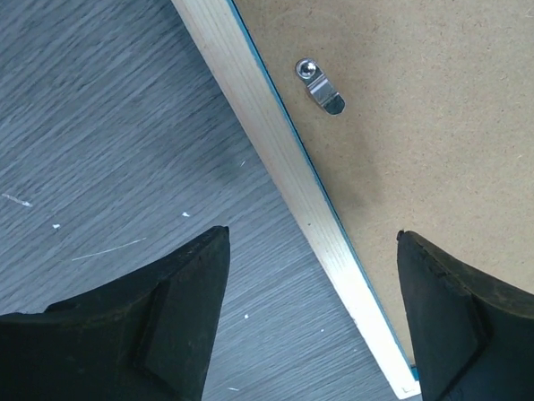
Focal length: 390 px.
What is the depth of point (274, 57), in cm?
13.3
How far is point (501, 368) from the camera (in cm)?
6.4
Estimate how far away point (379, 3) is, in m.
0.127
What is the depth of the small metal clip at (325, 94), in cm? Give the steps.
Actual size: about 2.4 cm
Edges: (300, 61), (339, 113)
Size in pixels = sqrt((339 - 300)^2 + (113 - 61)^2) = 65 px
Depth = focal length * actual size / size in pixels = 390 * 2.4 / 65 = 14.4 cm
